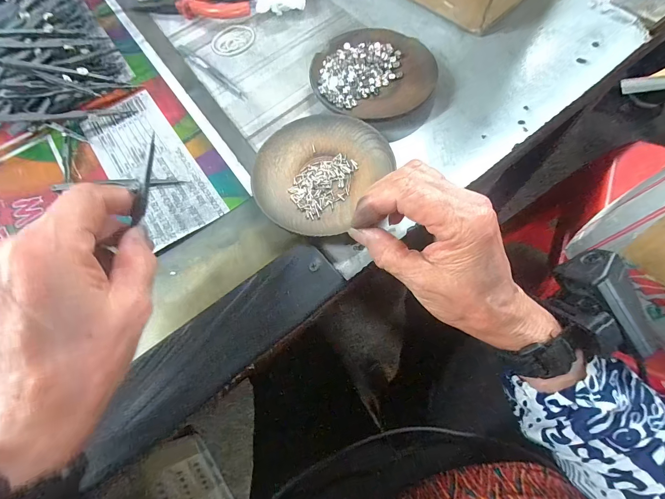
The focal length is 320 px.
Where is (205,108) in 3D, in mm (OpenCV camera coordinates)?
(-123, -137, 308)

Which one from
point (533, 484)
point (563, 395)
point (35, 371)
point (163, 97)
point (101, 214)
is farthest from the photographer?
point (163, 97)

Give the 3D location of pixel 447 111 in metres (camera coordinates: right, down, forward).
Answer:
(0.108, -0.129, 0.299)

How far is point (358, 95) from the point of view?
0.298m

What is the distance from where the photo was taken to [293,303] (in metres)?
0.223

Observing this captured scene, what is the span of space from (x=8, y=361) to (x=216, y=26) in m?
0.374

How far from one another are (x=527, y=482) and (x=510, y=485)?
1.7cm

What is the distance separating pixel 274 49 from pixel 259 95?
6.8cm

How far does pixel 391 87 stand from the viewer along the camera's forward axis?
303mm

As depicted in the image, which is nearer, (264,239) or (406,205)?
(406,205)

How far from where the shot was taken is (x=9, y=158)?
0.972ft

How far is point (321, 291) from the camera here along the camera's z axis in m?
0.226

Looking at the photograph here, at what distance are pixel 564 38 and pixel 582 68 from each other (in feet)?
0.144

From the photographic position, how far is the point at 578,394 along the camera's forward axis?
0.655ft

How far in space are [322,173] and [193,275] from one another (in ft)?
0.431

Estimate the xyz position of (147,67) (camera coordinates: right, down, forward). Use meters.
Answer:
(-0.195, -0.192, 0.334)

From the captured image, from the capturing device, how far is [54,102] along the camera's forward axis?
0.965 ft

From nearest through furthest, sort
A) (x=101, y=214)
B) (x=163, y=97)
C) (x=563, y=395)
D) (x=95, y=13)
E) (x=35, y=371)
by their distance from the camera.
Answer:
(x=35, y=371) → (x=101, y=214) → (x=563, y=395) → (x=163, y=97) → (x=95, y=13)

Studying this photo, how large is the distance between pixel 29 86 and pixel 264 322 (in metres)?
0.305

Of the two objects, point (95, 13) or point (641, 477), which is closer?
point (641, 477)

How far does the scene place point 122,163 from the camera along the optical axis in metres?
0.289

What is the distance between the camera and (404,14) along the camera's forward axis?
350 mm

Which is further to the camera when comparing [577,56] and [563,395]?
[577,56]
